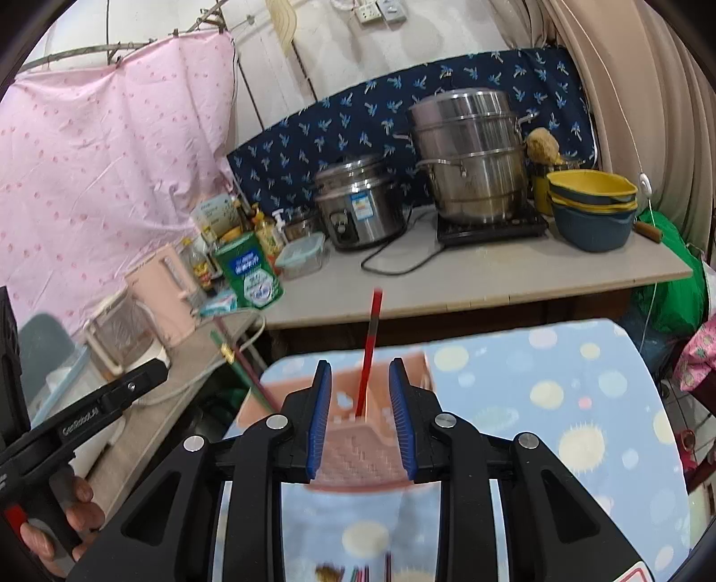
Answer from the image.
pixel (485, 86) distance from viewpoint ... 64.3 cm
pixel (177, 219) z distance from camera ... 86.5 cm
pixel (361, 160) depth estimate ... 70.2 cm
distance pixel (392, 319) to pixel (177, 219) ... 89.1 cm
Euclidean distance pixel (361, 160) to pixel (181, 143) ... 73.0 cm
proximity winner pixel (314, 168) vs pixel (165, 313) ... pixel (165, 313)
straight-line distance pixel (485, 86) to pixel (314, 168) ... 71.6 cm
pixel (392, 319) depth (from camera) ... 57.2 cm
